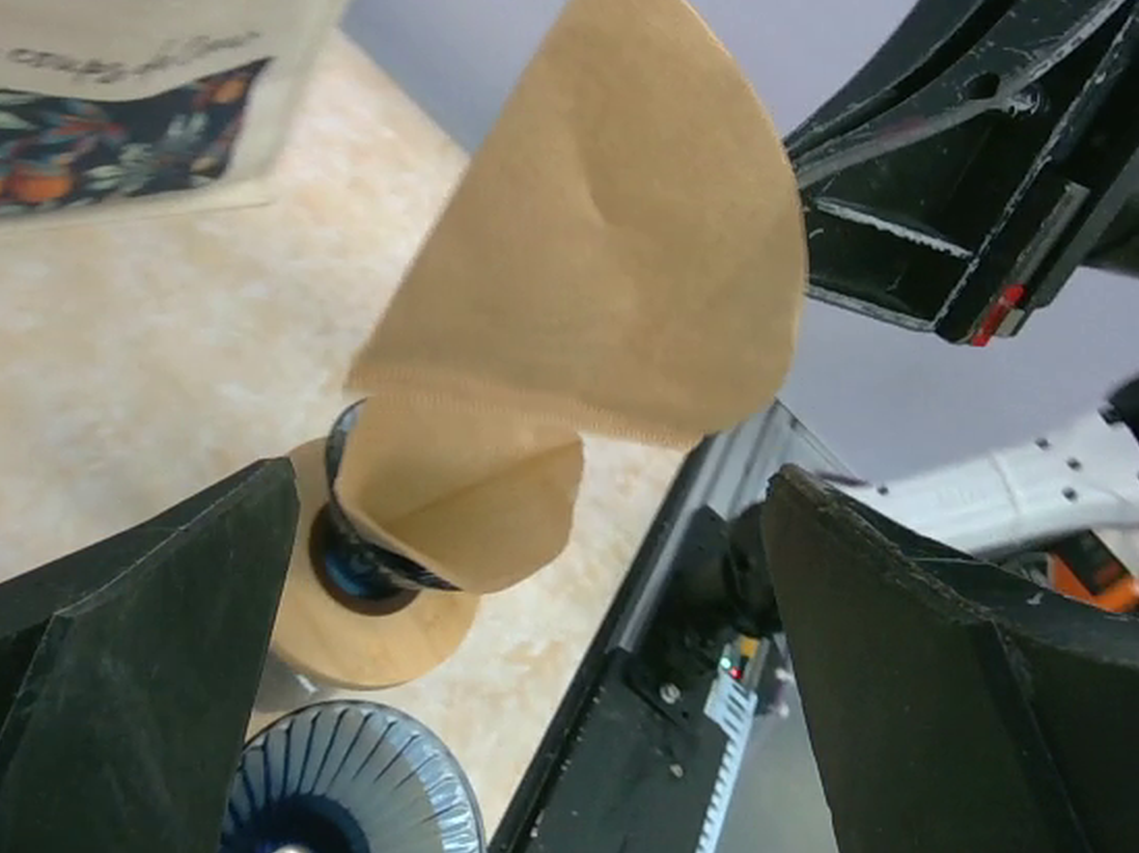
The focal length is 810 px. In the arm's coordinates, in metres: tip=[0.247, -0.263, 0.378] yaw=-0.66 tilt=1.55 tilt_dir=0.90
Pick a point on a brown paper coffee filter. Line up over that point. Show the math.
Brown paper coffee filter: at (606, 277)
Spot straight below the gripper: (147, 813)
Error right in the image ≈ 0.009 m
Error up in the image ≈ 0.044 m
Image right, in the arm's axes = (cos(yaw), sin(yaw)) = (cos(-0.66), sin(-0.66)) = (0.790, -0.613)
Image up, in the arm's axes = (-sin(yaw), cos(yaw)) = (0.613, 0.790)
Move = error right × image right + error up × image up = 0.009 × (0.790, -0.613) + 0.044 × (0.613, 0.790) = (0.034, 0.029) m
Target = tip + move = (0.247, -0.263) + (0.034, 0.029) = (0.281, -0.234) m
Distance to move = √(0.034² + 0.029²) = 0.045 m
Already lined up (within 0.02 m)? 0.045 ≥ 0.02, so no
